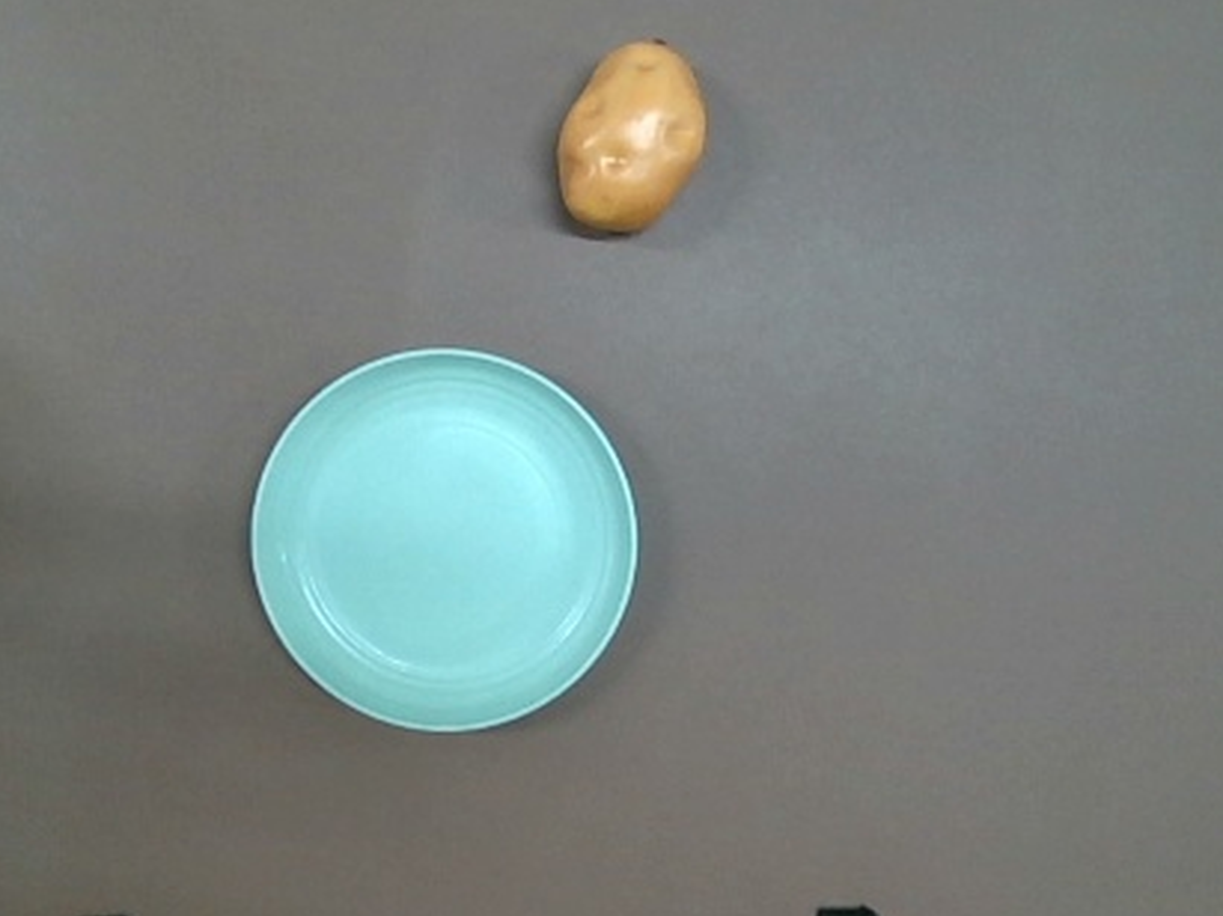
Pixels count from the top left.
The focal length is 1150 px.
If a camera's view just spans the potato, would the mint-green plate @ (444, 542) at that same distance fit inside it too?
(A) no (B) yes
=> A
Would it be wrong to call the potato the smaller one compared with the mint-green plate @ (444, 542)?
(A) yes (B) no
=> B
